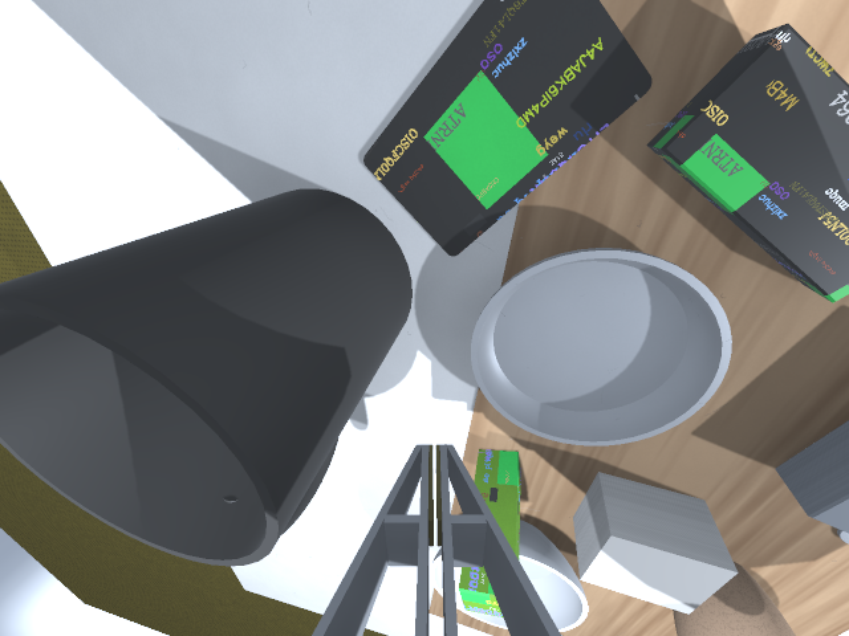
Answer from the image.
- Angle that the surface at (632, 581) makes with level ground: 0°
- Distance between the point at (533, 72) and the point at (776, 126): 0.07 m
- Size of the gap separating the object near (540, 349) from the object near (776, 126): 0.02 m
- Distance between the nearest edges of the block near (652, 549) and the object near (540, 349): 0.04 m
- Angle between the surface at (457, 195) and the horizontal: 0°
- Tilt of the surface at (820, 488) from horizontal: 90°
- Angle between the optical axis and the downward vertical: 33°
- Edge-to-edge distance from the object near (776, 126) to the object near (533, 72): 0.01 m
